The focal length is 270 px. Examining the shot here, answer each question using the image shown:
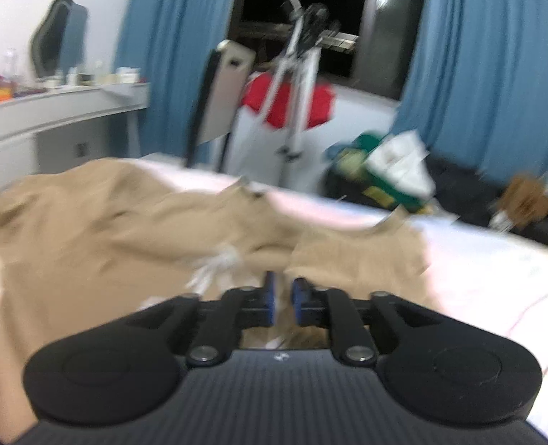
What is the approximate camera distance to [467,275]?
1.003 ft

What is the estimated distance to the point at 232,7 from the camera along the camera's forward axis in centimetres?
127.5

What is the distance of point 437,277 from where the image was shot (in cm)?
29.5

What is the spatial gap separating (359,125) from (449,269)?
1.293 meters

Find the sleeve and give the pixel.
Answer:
(364, 256)

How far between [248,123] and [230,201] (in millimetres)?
1263

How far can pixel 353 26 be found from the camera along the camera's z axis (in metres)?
1.301

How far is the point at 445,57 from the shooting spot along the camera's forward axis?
103.7cm

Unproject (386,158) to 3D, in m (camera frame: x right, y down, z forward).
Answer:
(0.457, -0.260, 0.997)

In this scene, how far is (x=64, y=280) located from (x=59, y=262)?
2.5cm

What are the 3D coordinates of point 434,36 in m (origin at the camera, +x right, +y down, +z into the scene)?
(0.861, -0.997, 0.971)

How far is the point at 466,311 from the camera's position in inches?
9.66

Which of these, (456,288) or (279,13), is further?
(279,13)

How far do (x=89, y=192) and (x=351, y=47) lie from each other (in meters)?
1.760

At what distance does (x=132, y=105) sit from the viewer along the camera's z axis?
1308 mm

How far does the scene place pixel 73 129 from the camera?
127.8cm

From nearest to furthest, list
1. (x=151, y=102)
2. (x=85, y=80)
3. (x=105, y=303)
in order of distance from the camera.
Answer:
(x=105, y=303), (x=85, y=80), (x=151, y=102)

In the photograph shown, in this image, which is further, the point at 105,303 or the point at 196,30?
the point at 196,30
